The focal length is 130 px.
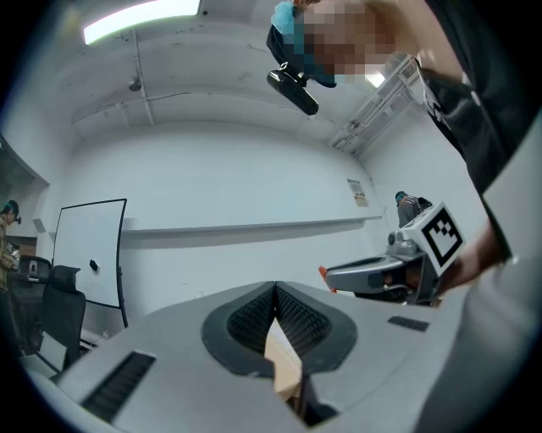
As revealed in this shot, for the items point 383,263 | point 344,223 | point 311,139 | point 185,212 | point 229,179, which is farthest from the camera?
point 311,139

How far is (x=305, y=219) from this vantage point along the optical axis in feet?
4.644

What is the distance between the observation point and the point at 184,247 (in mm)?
1071

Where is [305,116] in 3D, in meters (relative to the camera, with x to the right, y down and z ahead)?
(0.522, -1.586, 1.663)

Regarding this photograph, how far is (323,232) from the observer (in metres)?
1.582

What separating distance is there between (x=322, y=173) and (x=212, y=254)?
1.808m

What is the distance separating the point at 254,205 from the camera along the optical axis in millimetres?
1285

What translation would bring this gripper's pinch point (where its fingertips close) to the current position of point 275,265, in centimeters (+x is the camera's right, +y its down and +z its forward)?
(3.0, 44.6, 116.5)

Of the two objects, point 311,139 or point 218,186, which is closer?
point 218,186

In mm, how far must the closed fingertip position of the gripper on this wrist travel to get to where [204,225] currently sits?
1135

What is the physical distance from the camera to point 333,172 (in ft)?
6.301

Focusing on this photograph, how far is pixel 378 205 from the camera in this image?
2.095m

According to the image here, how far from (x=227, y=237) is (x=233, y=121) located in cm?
171.9

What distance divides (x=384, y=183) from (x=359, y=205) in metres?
0.954

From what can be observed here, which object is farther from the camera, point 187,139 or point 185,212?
point 187,139

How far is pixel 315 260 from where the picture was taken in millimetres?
1422

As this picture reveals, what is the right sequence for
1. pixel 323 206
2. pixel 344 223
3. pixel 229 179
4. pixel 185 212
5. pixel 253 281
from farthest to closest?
pixel 344 223
pixel 323 206
pixel 229 179
pixel 253 281
pixel 185 212

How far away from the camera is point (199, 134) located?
1392 millimetres

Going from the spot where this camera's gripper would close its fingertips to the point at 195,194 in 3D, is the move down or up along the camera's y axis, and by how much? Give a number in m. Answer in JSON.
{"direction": "up", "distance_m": 0.271}

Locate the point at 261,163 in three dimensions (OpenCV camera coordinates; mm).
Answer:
(-132, -663, 1506)

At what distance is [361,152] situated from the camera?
239.6 cm

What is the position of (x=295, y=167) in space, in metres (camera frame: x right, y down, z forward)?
(0.316, -0.674, 1.661)

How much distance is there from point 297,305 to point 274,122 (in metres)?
2.294

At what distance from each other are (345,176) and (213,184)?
209.8 centimetres

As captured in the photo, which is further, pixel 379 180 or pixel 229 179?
pixel 379 180

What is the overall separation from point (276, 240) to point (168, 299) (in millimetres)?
1244

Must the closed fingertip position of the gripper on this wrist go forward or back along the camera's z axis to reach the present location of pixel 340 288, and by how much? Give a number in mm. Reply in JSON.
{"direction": "forward", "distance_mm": 43}
